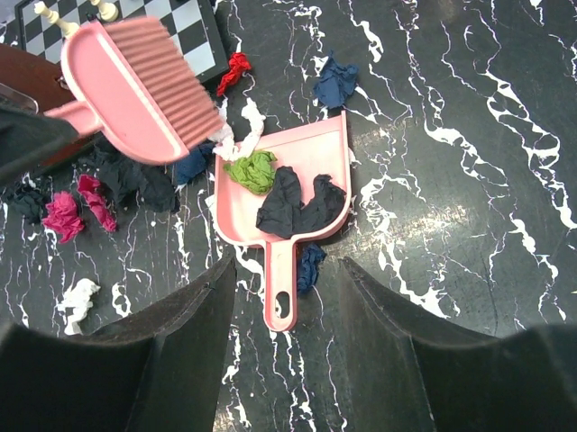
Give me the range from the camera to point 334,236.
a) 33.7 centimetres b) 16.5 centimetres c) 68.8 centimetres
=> a
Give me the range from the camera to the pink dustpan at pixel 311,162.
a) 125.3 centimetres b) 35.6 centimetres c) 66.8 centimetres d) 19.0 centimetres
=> b
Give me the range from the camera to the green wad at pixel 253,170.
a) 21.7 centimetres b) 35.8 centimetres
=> b
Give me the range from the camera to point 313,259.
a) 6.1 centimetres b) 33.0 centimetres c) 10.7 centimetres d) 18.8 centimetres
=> b
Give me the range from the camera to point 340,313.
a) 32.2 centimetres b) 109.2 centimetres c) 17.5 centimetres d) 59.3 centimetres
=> a
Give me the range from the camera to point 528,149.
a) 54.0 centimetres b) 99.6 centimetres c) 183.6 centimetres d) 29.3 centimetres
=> d
